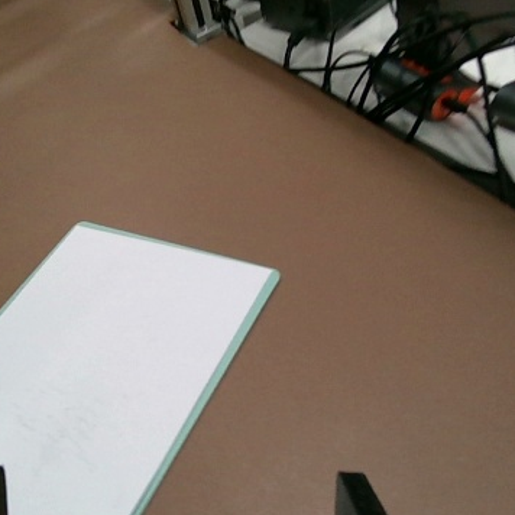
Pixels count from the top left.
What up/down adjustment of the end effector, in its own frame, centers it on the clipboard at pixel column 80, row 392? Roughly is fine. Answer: 5 cm down
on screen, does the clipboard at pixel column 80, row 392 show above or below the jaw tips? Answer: above
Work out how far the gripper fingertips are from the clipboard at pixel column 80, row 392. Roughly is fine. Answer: 26 cm
